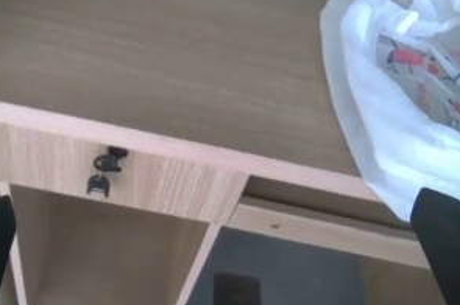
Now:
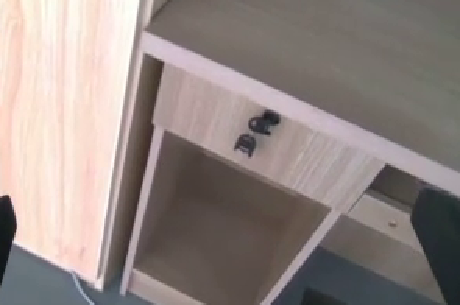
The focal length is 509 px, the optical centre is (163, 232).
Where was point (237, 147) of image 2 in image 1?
[90, 188]
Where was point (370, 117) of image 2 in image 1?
[221, 130]
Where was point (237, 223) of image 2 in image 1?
[128, 230]
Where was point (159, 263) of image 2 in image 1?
[57, 301]
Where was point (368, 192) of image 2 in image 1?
[242, 201]
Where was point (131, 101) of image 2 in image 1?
out of view
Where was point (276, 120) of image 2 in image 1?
[123, 154]
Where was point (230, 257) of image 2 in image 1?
[129, 269]
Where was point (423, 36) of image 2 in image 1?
[256, 18]
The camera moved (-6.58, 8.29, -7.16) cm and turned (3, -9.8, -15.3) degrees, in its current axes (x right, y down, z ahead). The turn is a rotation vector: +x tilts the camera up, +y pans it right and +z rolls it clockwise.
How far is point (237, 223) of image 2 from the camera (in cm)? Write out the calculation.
In image 1: (128, 230)
Lens distortion: small
Without the rotation = (128, 230) rotated by (-3, 9.8, 15.3) degrees = (213, 259)
Disparity in y = 259 - 223 = 36 px
Pixels from centre = 259 - 232 = 27 px
Depth = (focal length · move down - pixels from centre · move ahead) / disparity = (509 · 8.29 - 27 · (-7.16)) / 36 = (4219.61 - (-193.32)) / 36 = 4412.93 / 36 = 122.6 cm
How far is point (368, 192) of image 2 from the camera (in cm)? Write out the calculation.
In image 1: (242, 201)
Lens distortion: small
Without the rotation = (242, 201) rotated by (-3, 9.8, 15.3) degrees = (335, 261)
Disparity in y = 261 - 192 = 69 px
Pixels from centre = 261 - 232 = 29 px
Depth = (focal length · move down - pixels from centre · move ahead) / disparity = (509 · 8.29 - 29 · (-7.16)) / 69 = (4219.61 - (-207.64)) / 69 = 4427.25 / 69 = 64.2 cm
